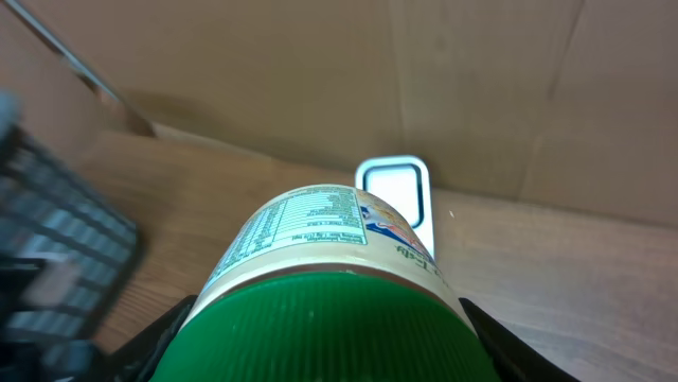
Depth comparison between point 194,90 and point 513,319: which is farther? point 194,90
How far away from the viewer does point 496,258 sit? approximately 0.418 m
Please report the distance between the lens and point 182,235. approximately 0.568 m
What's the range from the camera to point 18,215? approximately 0.399 m
